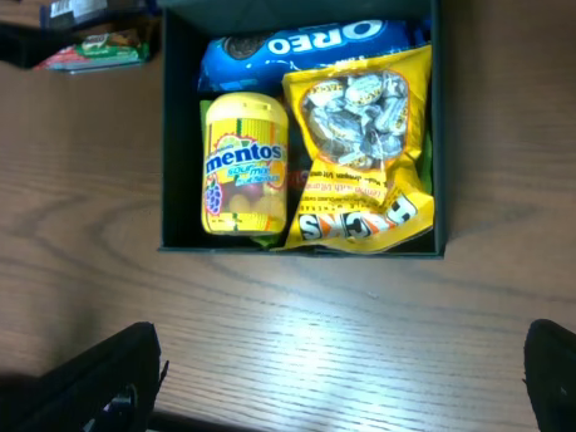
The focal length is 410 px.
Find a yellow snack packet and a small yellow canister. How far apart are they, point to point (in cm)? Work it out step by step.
Yellow snack packet: pixel (358, 99), depth ~ 27.6 cm
Small yellow canister: pixel (244, 211), depth ~ 25.5 cm
Offset across the image ~ 10.4 cm
Depth offset = 27.6 - 25.5 = 2.1 cm
Straight-line distance = sqrt(offset across the image**2 + depth offset**2) = sqrt(10.4**2 + 2.1**2) = 10.6 cm
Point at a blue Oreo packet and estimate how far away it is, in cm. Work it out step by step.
Pixel: (246, 63)
Opposite edges: (201, 71), (421, 43)
Size in the image = sqrt((421 - 201)**2 + (71 - 43)**2) = 222 px
Actual size ~ 17.2 cm
Distance from the camera = focal length * actual size / size in the image = 410 * 17.2 / 222 = 31.8 cm
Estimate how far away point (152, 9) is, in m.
0.380
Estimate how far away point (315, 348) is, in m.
0.340
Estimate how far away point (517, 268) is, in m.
0.299
